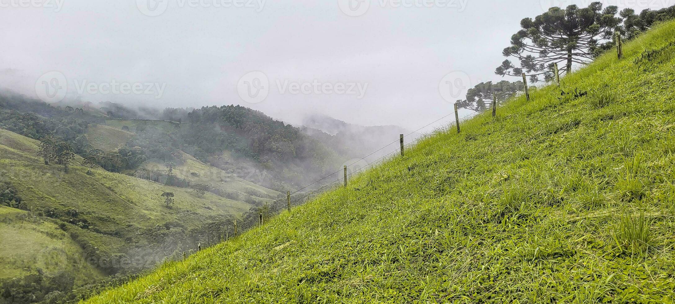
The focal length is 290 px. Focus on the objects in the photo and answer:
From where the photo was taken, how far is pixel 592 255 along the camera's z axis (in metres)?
3.69

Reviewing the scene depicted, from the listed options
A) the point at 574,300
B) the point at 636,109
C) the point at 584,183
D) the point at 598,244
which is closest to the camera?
the point at 574,300

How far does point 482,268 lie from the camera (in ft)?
13.9

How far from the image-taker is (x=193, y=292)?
21.2ft

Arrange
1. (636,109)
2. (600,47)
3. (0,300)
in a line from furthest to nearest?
1. (0,300)
2. (600,47)
3. (636,109)

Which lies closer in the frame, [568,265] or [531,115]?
[568,265]

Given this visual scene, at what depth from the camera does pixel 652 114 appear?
710 centimetres

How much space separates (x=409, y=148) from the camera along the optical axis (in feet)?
54.2

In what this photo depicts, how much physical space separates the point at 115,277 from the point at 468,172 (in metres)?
87.2

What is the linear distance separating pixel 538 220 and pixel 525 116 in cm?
871

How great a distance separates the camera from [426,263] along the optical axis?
4.97 m

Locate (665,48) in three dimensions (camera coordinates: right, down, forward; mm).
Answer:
(11841, -3734, 10461)

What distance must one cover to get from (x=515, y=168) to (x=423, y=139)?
966 centimetres

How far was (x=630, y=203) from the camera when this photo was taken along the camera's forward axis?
14.3 feet

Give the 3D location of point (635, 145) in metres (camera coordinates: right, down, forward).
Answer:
(6.11, -0.14, 5.95)

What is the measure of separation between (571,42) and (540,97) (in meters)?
18.0

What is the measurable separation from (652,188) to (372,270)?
4611 millimetres

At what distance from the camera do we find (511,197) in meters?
5.56

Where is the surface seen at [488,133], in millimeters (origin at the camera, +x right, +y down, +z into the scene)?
(6379, -793, 12250)

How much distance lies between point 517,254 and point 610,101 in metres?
8.07

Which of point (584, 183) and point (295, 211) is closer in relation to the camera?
point (584, 183)

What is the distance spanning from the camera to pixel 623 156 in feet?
18.8
